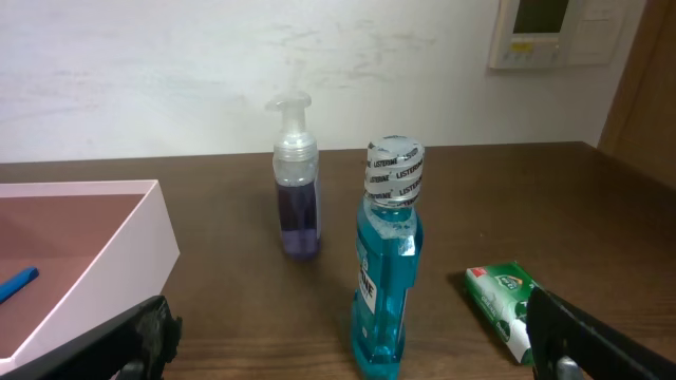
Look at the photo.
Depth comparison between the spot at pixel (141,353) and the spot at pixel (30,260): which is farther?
The spot at pixel (30,260)
